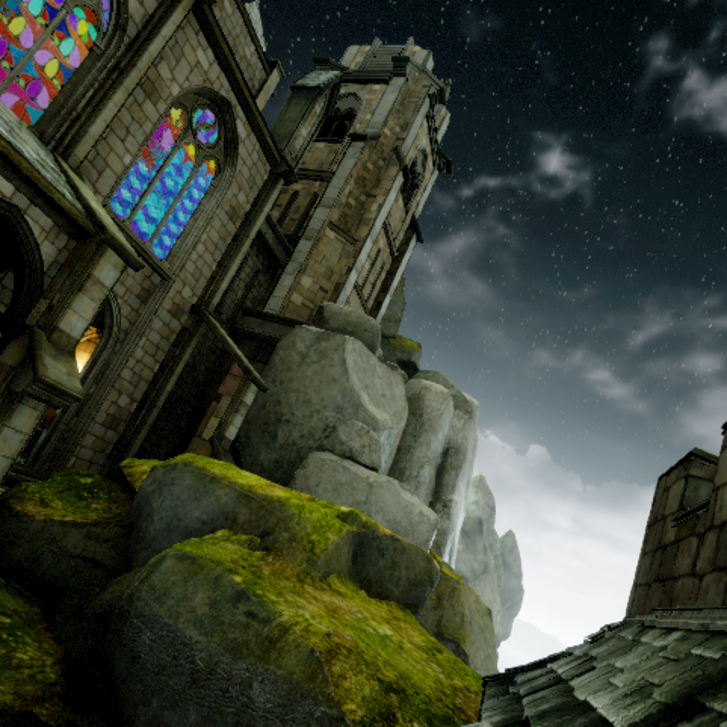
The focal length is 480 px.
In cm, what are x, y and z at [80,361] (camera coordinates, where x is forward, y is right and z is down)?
(1667, -1010, -3)

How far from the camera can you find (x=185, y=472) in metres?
8.21

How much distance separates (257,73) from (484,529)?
61.0 meters

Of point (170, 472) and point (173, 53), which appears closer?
point (170, 472)

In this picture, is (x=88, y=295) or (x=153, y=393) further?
(x=153, y=393)

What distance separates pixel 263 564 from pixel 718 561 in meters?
4.84

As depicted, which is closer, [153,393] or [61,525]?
[61,525]

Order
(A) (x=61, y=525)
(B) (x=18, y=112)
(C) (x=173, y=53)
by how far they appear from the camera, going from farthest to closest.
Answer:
(B) (x=18, y=112), (C) (x=173, y=53), (A) (x=61, y=525)

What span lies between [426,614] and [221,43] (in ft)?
59.8

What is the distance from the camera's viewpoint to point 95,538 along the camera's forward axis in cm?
776

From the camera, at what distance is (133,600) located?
18.0 feet

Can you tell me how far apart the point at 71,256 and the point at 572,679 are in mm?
9708

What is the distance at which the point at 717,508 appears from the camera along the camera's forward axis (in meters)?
4.39

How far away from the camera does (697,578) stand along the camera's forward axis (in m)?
4.30

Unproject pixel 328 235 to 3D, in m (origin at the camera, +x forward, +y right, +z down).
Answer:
(20.19, -1.49, -5.20)

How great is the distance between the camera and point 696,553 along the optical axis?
4.55m

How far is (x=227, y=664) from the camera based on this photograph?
4546 millimetres

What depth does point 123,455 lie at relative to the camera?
45.7ft

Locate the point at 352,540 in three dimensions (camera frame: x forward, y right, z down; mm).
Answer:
(7746, -187, 2912)

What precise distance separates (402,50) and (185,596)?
2769 centimetres

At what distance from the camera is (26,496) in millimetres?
8137

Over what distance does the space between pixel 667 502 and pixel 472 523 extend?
2559 inches

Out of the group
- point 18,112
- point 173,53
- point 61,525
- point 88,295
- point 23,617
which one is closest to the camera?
point 23,617
